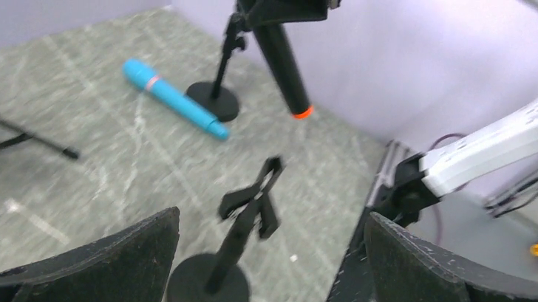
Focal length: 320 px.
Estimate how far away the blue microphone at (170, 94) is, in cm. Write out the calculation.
Physical size ~ 23.5 cm
Opposite edges: (124, 64), (228, 132)
Size in pixels = sqrt((228 - 124)**2 + (132 - 64)**2) = 124 px
Distance = focal length * physical size / size in pixels = 320 * 23.5 / 124 = 60.6 cm
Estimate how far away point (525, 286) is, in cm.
6.5
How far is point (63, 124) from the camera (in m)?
0.511
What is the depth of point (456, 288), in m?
0.071
